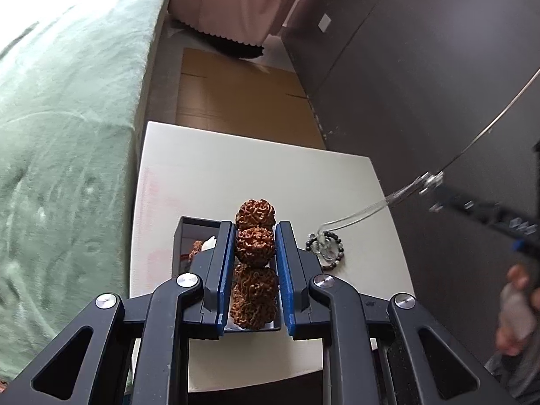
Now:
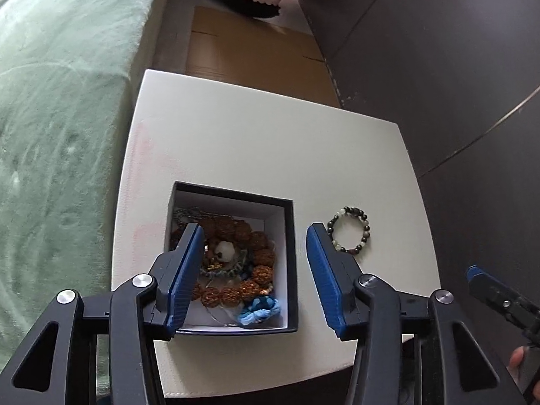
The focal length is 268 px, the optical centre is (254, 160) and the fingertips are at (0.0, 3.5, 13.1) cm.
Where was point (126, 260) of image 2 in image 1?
[142, 279]
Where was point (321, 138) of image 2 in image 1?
[300, 177]
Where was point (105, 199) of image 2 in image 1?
[121, 231]
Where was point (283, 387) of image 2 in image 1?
[274, 383]
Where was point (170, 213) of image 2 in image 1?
[178, 242]
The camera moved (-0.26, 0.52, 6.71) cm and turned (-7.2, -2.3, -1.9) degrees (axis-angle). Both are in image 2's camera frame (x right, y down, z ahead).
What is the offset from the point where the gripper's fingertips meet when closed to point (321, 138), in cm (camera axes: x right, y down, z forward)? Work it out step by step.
In image 1: (300, 177)
Lens distortion: too large to triangulate
Depth ~ 36.5 cm
Right of the camera ~ 9.5 cm
Down from the camera ~ -3.0 cm
From the fingertips = (right, down, depth) - fingertips = (9.5, -3.0, 36.5) - (0.0, 3.5, 13.1) = (9.5, -6.5, 23.4) cm
Would the fingertips close on that exact spot? no
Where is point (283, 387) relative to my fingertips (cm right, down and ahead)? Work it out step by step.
In image 1: (274, 383)
Lens distortion: large, but it has little effect on this depth
Corrected for the turn = (274, 383) rotated by (7.2, 2.3, 1.9) degrees = (276, 332)
Disparity in y = 332 - 387 = -55 px
Pixels from centre = 332 - 160 = 172 px
Depth = (focal length * move down - pixels from centre * move ahead) / disparity = (268 * 0.52 - 172 * 6.71) / (-55) = (139.36 - 1154.12) / (-55) = -1014.76 / (-55) = 18.5 cm
Right of the camera ~ 2.8 cm
Down from the camera ~ 21.5 cm
From the fingertips = (right, down, depth) - fingertips = (2.8, 21.5, 18.5) - (0.0, 3.5, 13.1) = (2.8, 18.0, 5.4) cm
Would the fingertips close on that exact spot? no
